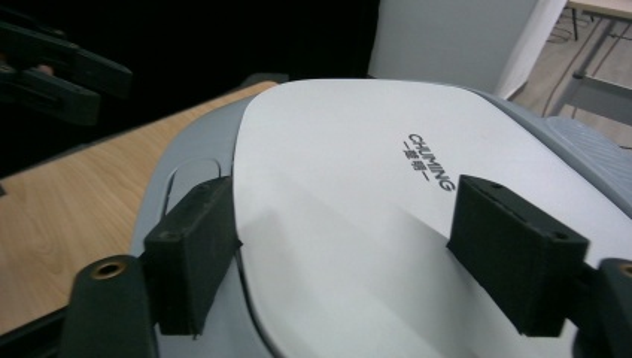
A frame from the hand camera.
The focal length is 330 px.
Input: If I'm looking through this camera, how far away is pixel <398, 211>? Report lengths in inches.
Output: 4.6 in.
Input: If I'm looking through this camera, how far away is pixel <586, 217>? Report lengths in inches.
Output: 4.8 in.
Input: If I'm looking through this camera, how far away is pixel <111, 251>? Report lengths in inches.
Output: 15.3 in.
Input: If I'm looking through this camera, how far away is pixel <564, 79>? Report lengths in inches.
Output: 93.3 in.
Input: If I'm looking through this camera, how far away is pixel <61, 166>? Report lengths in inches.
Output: 19.5 in.
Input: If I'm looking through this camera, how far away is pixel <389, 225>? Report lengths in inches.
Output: 4.4 in.
